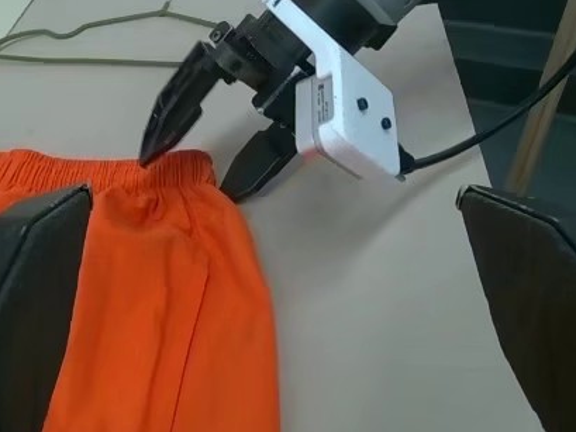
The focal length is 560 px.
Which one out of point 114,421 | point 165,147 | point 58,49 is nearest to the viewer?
point 114,421

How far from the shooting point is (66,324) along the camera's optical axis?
88 millimetres

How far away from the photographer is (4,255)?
0.07 meters

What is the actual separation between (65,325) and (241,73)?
0.709 feet

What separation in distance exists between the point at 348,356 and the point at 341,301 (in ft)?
0.10

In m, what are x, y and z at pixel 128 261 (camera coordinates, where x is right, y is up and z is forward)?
(-0.085, -0.024, 0.293)

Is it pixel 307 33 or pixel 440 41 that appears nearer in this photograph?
pixel 307 33

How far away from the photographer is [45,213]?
0.266 ft

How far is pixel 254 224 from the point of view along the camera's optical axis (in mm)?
323

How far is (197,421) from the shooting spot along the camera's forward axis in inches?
9.51

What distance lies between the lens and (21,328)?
0.223ft

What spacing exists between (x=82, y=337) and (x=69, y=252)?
0.633 ft

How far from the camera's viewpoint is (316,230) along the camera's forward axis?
1.041 ft

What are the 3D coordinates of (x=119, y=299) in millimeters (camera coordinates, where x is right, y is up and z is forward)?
(-86, -42, 281)

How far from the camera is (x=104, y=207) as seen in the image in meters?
0.32

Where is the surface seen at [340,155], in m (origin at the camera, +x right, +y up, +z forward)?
(0.022, 0.026, 0.242)

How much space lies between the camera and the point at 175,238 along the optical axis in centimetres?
30.5

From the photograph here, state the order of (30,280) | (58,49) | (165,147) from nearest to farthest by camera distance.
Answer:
(30,280) → (165,147) → (58,49)

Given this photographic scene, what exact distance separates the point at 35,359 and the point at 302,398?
19.9cm

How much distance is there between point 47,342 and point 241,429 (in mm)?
176

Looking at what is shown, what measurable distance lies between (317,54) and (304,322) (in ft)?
0.42
